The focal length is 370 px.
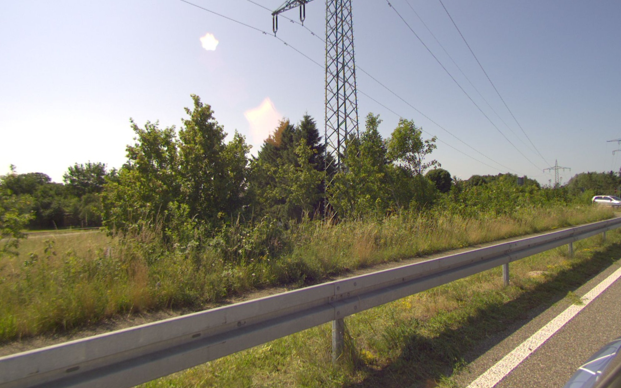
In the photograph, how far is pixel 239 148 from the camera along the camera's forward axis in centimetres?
1009

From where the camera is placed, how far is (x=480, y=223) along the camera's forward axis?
14.6m

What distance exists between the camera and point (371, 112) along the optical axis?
2356 centimetres

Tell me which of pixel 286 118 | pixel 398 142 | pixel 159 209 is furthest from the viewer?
pixel 286 118

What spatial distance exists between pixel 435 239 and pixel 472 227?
120 inches

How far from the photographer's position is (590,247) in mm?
9913

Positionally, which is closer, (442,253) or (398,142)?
(442,253)

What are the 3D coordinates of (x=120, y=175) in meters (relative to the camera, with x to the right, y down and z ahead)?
(-5.51, -0.53, 10.44)

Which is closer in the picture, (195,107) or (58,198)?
(195,107)

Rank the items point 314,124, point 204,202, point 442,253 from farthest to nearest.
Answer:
1. point 314,124
2. point 442,253
3. point 204,202

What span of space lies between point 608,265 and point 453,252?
11.7 ft

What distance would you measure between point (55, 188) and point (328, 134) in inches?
2682

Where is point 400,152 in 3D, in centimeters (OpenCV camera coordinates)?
(577, -256, 2371)

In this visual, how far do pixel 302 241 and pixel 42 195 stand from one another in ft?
283

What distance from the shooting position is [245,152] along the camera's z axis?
11.0 metres

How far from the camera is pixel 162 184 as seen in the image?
8.62 metres

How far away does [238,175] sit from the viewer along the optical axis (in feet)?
32.2

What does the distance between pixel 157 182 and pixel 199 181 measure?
3.59ft

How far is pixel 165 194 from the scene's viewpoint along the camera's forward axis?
9.51 meters

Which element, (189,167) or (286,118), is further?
(286,118)

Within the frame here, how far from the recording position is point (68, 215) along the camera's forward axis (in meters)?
68.7

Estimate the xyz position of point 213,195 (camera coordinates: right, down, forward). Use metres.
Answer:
(-2.49, 0.04, 9.28)

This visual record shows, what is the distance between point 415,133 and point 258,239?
57.0 ft
